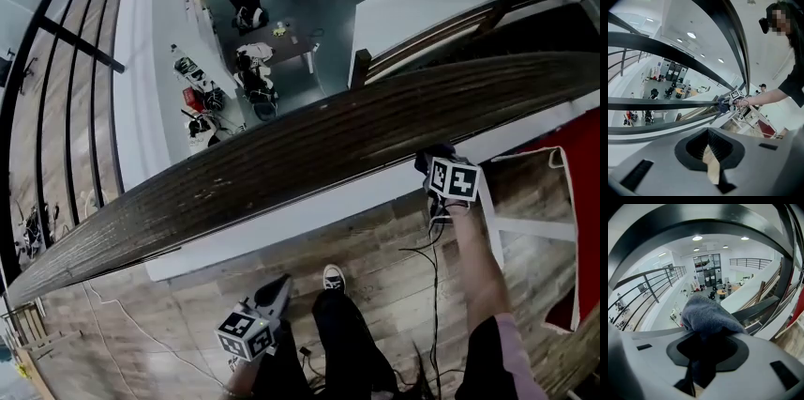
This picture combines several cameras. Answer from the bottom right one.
What's the camera depth reading for the spot at (711, 249)? No need to be exact. Answer: 4.6 m.
Camera distance of the spot at (707, 270)? No need to be exact. Answer: 7.6 m.
Compute the depth of the spot at (679, 292) in camera coordinates. No need to be exact. Answer: 2.7 m.
The spot at (658, 276): less than 3.6 m from camera? Reply YES or NO. Answer: YES.
For this image, determine the depth of the spot at (695, 254). No need to be exact. Answer: 5.7 m.
